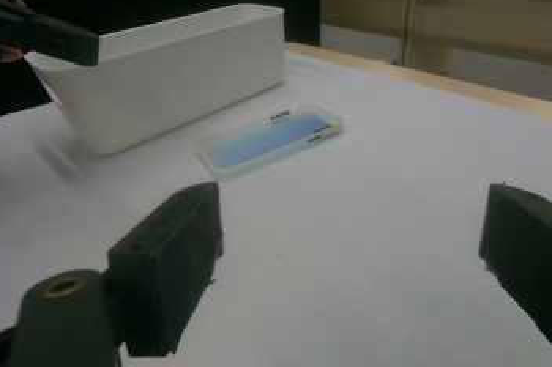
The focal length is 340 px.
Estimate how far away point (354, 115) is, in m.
0.404
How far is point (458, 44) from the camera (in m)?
1.661
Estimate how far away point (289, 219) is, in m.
0.272
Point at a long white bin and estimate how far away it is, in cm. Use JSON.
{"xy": [182, 65], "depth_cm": 36.5}
